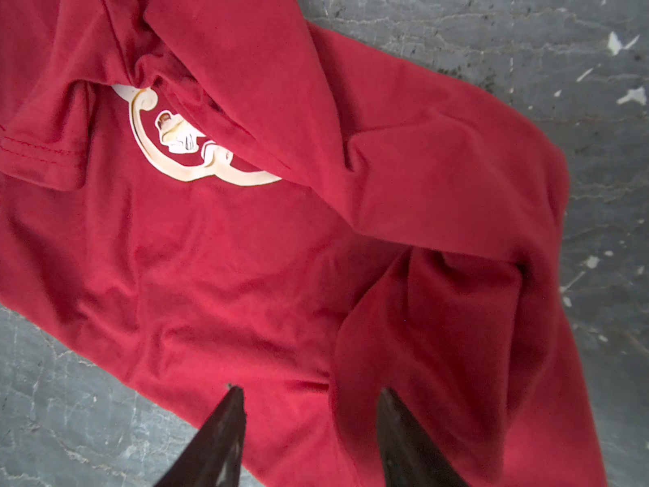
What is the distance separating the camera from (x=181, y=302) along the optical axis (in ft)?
0.504

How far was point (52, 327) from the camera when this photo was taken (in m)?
0.158

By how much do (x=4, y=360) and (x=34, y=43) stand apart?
0.196 m

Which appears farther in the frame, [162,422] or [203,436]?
[162,422]

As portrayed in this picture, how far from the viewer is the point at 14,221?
16.1cm

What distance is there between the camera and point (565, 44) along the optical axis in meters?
0.134

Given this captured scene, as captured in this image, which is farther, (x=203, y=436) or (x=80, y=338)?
(x=80, y=338)

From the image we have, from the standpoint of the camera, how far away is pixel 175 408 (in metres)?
0.155

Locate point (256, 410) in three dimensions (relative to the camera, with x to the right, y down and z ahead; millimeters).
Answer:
(-38, 86, 149)

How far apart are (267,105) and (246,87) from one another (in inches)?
0.51

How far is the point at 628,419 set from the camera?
131 mm

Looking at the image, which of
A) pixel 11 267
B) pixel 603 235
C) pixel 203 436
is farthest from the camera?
pixel 11 267

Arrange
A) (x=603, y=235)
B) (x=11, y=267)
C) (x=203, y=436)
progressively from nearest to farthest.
(x=203, y=436) < (x=603, y=235) < (x=11, y=267)

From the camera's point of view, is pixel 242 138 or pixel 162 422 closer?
pixel 242 138

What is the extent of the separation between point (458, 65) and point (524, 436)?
0.526 ft

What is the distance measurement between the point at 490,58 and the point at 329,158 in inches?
3.80

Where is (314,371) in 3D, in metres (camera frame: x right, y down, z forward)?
(-0.006, 0.062, 0.141)

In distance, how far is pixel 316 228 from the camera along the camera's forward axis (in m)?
0.145

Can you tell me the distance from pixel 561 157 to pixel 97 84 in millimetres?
247

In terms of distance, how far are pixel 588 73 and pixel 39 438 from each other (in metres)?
0.372

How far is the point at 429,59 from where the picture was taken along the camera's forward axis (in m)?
0.142

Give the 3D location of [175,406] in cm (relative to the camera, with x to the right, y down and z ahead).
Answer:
(-8.6, 8.9, 15.5)

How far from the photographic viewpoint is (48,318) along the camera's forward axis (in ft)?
0.519
